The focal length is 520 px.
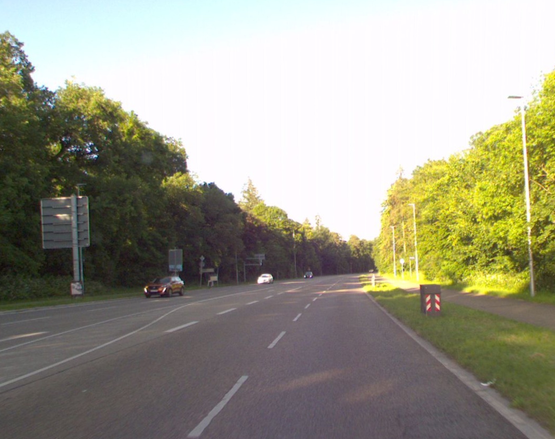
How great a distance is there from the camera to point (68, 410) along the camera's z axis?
19.8 feet

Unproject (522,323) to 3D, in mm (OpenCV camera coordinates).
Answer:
(6135, 2547, 12118)

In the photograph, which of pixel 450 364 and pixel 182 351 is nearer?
pixel 450 364

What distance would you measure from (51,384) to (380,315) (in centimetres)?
1241

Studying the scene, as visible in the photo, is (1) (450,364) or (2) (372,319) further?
(2) (372,319)

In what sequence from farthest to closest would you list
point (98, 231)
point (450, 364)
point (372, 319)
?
1. point (98, 231)
2. point (372, 319)
3. point (450, 364)

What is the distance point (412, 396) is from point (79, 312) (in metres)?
21.3

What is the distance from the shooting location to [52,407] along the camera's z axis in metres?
6.27

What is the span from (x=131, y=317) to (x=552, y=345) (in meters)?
15.2

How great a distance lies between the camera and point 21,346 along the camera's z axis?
12243 millimetres

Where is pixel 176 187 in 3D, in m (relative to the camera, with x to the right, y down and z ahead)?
(-11.33, -3.51, 61.71)

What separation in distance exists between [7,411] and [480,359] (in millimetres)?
6524

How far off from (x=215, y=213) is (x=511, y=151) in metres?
55.4

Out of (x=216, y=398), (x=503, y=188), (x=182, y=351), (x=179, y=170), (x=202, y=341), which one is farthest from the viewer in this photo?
(x=179, y=170)

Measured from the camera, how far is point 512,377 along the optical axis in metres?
6.48

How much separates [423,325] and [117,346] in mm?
7563

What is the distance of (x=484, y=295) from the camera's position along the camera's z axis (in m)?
25.6

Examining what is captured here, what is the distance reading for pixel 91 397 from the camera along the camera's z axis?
672 centimetres

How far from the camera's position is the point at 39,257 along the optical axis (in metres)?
39.1

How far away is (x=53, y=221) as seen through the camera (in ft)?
111

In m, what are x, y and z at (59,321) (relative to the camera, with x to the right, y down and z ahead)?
(-7.83, 3.72, 19.30)

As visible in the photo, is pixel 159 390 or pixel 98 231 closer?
pixel 159 390

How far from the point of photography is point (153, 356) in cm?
1002
